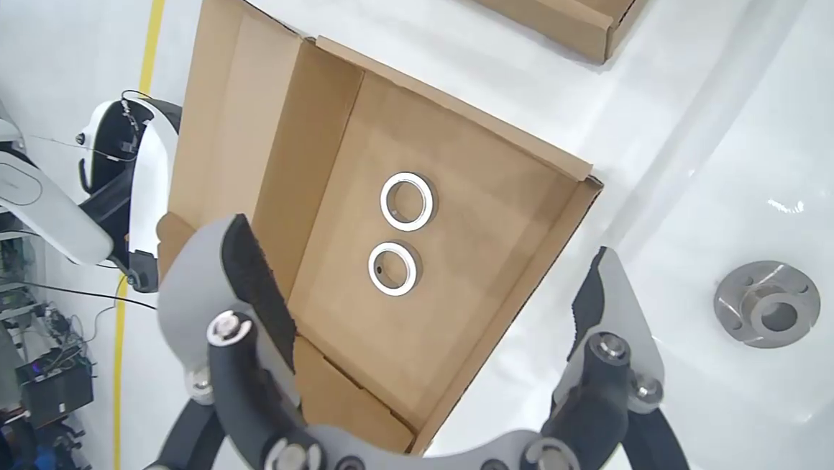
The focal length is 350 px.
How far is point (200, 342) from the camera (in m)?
0.079
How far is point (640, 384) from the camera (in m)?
0.078
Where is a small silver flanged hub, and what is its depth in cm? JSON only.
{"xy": [766, 304], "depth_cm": 18.8}
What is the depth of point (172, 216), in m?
0.496
